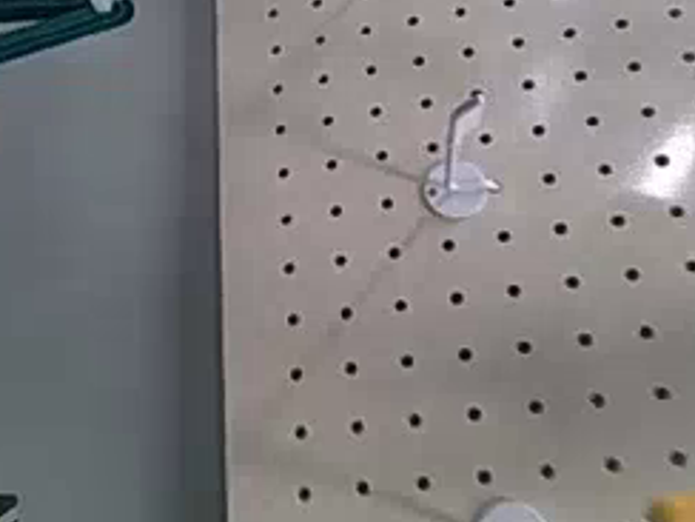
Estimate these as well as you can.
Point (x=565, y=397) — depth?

0.297 m

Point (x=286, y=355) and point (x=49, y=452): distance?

0.170 m

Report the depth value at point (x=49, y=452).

0.373 m

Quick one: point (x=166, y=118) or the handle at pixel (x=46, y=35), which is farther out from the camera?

Point (x=166, y=118)

